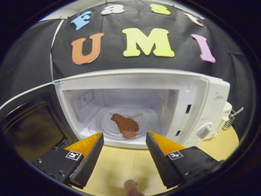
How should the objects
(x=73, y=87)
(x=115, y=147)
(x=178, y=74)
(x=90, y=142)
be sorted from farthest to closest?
(x=115, y=147)
(x=73, y=87)
(x=178, y=74)
(x=90, y=142)

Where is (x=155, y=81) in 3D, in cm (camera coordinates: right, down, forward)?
(4.4, -3.3, 14.6)

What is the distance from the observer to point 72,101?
0.679 feet

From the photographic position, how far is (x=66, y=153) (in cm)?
5.3

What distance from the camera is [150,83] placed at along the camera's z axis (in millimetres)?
149

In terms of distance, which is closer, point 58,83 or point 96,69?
point 58,83

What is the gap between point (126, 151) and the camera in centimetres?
23.0

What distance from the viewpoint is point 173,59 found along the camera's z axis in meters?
0.492

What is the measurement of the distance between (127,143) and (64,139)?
0.194 meters

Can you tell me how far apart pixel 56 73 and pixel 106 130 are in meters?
0.659

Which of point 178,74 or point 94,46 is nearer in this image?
point 178,74

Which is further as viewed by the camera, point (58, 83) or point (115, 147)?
point (115, 147)

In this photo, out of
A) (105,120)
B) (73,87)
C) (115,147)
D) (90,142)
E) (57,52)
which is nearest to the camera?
(90,142)

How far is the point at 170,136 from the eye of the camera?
20.0 cm

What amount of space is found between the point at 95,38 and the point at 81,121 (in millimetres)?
646

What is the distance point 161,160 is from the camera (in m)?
0.067

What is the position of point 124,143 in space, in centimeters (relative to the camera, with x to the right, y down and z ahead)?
(-1.4, 15.8, 23.1)

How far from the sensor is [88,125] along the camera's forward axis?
11.14 inches

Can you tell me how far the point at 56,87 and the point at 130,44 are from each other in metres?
0.557

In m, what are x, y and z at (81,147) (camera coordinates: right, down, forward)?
(-0.061, 0.073, 0.081)

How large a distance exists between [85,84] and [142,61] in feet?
1.574

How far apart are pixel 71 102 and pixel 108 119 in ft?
0.576

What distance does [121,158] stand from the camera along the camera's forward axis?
0.663 feet
